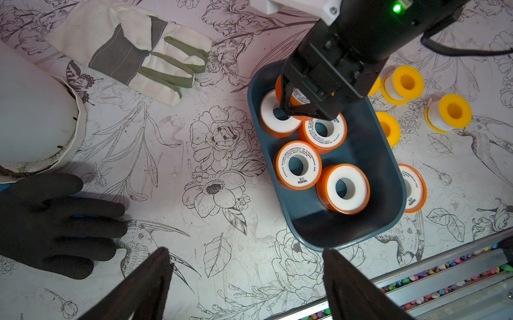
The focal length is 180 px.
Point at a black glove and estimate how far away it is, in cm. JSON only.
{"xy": [56, 241], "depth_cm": 23.9}
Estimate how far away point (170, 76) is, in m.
0.31
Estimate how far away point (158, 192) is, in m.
0.28
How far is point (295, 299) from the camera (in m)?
0.26
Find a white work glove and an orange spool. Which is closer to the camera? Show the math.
White work glove: at (145, 50), depth ≈ 31.5 cm
Orange spool: at (350, 203), depth ≈ 26.5 cm
Compare the depths: 26.5 < 31.5
Closer to the camera: orange spool
